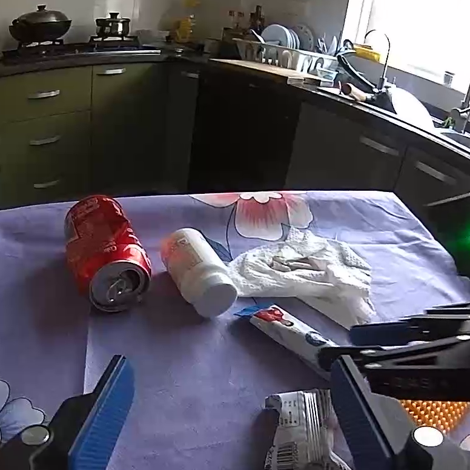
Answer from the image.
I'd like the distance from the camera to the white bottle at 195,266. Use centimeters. 31.8
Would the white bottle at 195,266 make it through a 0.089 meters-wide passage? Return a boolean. true
